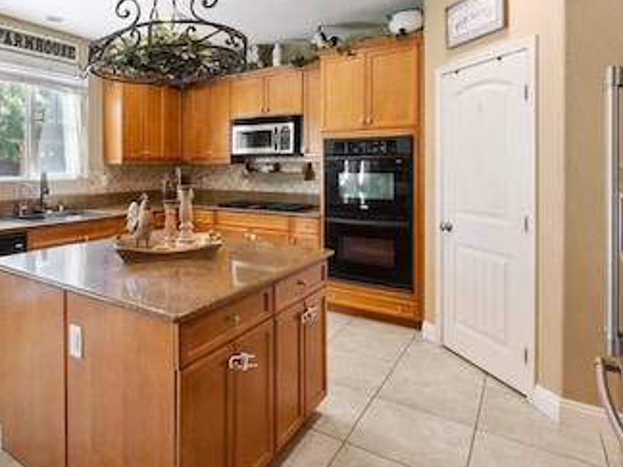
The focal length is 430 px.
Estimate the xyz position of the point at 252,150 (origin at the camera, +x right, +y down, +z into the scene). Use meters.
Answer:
(-0.69, -0.92, 4.63)

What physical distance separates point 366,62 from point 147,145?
96.8 inches

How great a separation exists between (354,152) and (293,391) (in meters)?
2.28

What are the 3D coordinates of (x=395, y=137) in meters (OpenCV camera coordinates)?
(0.62, -0.82, 3.75)

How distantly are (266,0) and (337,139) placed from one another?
1.36 m

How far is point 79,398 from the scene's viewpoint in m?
1.61

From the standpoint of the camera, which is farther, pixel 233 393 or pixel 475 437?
pixel 475 437

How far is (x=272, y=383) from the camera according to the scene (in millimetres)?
2002

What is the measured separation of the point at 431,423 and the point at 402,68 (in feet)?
8.34

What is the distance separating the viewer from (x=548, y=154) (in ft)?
8.84

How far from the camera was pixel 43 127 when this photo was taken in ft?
12.1

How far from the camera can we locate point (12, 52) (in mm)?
3216

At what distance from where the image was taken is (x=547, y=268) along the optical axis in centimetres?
281

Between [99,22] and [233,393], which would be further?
[99,22]

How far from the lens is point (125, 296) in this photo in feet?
4.69

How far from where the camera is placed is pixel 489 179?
3.08 meters

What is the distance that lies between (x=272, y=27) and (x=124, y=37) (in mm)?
2826

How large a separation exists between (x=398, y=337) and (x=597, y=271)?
153 centimetres

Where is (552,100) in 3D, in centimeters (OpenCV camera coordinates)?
(123, -75, 262)

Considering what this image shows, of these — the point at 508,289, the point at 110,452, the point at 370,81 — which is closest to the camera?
the point at 110,452

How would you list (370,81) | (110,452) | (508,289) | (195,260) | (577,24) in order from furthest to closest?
(370,81) > (508,289) > (577,24) > (195,260) > (110,452)

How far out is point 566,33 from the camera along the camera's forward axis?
249cm
